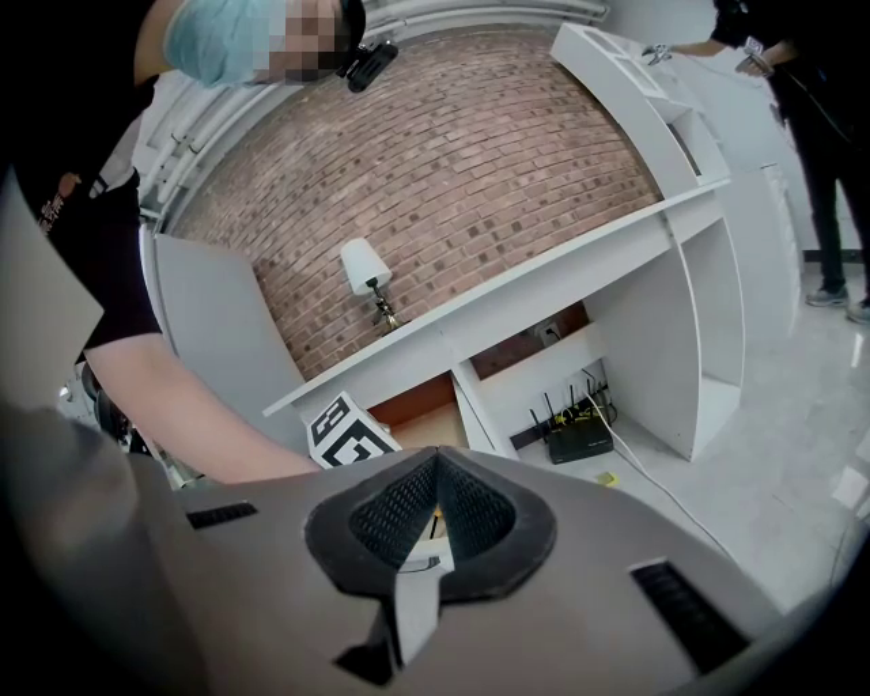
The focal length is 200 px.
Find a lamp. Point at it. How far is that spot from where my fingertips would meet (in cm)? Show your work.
Where the fingertips would meet: at (424, 439), depth ≈ 10.7 cm
Lamp: at (367, 272), depth ≈ 68.0 cm
Forward = object depth - fingertip depth = 68.0 - 10.7 = 57.3 cm
Right of the fingertips ≈ -23.7 cm
Down from the fingertips ≈ -30.4 cm
Total distance = √(forward² + right² + down²) = √(57.3² + (-23.7)² + (-30.4)²) = 69.1 cm
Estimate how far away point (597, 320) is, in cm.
68.5
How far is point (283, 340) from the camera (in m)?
0.927
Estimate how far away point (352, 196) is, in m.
0.789
